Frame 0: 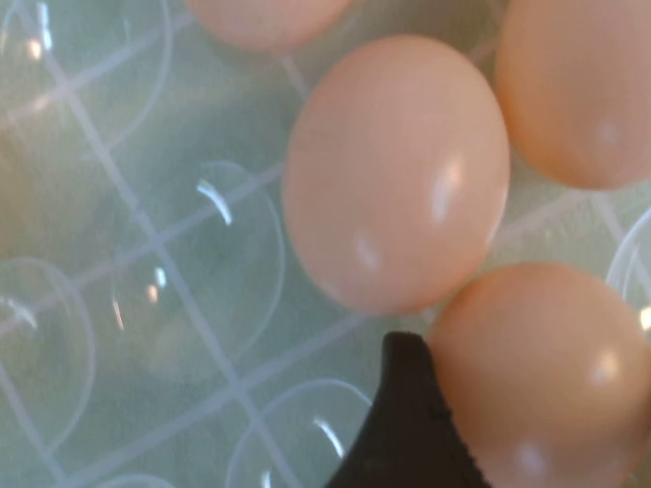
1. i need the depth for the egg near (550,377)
about 4.1in
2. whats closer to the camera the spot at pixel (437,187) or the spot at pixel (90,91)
the spot at pixel (437,187)
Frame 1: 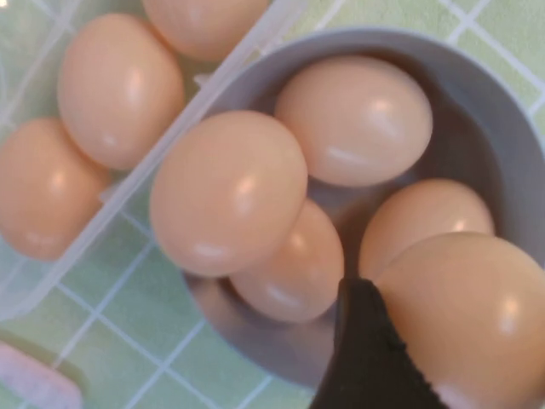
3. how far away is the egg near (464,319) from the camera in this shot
about 4.2in
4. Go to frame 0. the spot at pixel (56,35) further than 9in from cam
no
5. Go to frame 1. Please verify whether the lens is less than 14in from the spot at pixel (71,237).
yes
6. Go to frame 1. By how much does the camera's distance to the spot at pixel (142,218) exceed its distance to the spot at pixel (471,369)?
about 4.4in
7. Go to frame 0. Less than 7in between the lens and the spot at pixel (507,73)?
yes
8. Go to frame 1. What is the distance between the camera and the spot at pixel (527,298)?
about 4.3in
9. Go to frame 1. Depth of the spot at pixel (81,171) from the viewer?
about 7.5in
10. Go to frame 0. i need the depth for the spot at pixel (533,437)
about 4.1in
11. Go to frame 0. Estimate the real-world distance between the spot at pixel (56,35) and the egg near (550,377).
about 5.2in
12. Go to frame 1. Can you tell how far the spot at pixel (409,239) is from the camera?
about 6.8in
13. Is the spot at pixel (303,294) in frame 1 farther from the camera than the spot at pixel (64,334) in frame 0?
yes
